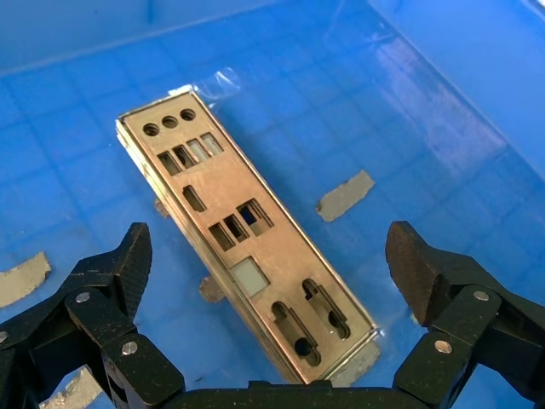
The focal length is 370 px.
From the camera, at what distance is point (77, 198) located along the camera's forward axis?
0.542 feet

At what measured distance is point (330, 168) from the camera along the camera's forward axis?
8.65 inches

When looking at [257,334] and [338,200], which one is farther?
[338,200]

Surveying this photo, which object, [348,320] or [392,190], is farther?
[392,190]

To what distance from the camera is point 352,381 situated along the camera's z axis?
0.541 feet

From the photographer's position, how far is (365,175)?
0.224 meters

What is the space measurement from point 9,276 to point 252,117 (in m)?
0.147

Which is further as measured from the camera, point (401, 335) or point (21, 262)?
point (401, 335)

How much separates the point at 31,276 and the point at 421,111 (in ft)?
0.836

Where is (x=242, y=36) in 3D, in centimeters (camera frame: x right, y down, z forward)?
(-2.1, -11.3, 24.9)

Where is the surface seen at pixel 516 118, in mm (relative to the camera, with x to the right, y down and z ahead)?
(171, -61, 274)

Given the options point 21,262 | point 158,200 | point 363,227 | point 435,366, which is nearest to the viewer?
point 435,366

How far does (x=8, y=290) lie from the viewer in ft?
0.454

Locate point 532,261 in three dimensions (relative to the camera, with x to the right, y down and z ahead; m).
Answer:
(0.155, 0.034, 0.233)

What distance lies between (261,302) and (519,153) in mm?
232

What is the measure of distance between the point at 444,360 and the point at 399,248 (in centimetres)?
7.0

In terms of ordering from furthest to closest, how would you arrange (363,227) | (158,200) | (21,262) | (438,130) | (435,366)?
(438,130) → (363,227) → (158,200) → (21,262) → (435,366)

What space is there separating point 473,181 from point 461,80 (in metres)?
0.086

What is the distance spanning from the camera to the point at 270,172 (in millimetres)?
206

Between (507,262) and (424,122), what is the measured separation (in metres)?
0.103

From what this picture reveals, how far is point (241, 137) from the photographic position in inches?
8.29

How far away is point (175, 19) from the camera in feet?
0.748

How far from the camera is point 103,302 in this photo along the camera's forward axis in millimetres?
98
